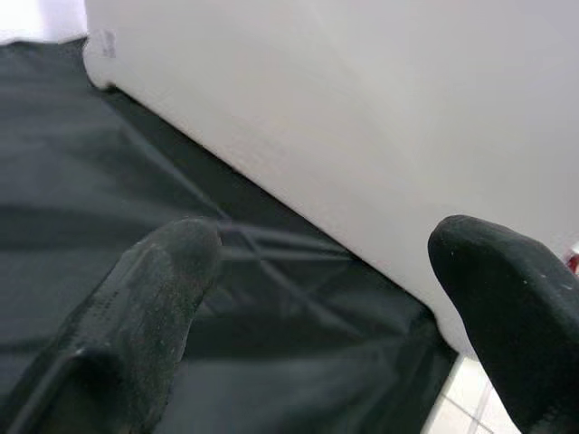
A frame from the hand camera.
Of the spot at 330,202 and the spot at 163,295, which is a longer way from the camera?
A. the spot at 163,295
B. the spot at 330,202
B
How far does the camera sit from the spot at 466,325?
A. 0.087 m
B. 0.127 m
A
Which one's further back, the spot at 422,369 or the spot at 554,383?
A. the spot at 554,383
B. the spot at 422,369
B
How far does the camera sit from the spot at 549,292?
A. 0.025 m
B. 0.039 m
C. 0.062 m
D. 0.097 m
C
Depth estimate for the spot at 518,300, please.
A. 0.026 m
B. 0.042 m
C. 0.067 m
D. 0.107 m
C
Estimate the true distance between the spot at 549,292 and the spot at 163,295.
A. 0.068 m
B. 0.023 m
C. 0.040 m
A
